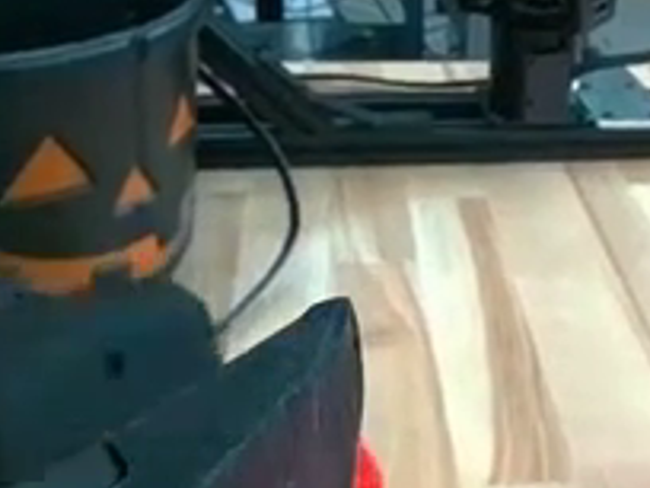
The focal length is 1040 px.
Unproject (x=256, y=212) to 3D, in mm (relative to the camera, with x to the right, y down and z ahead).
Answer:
(-33, -18, 568)

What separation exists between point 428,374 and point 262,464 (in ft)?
1.179

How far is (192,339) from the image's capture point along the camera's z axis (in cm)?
22.7

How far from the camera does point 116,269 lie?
44.1 cm

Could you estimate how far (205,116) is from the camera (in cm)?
62.4

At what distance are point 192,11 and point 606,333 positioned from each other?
223mm

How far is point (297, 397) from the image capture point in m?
0.087

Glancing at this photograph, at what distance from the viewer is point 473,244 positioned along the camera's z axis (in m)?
0.533

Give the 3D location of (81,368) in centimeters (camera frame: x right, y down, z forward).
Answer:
(-4.4, 2.3, 21.0)

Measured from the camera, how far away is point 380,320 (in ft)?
1.553

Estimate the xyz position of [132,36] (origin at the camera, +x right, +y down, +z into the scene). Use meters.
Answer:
(-0.068, -0.077, 0.399)

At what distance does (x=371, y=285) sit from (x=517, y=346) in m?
0.082

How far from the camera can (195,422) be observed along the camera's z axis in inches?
3.24

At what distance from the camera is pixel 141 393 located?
0.218 meters

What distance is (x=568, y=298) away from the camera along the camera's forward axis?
1.581 feet
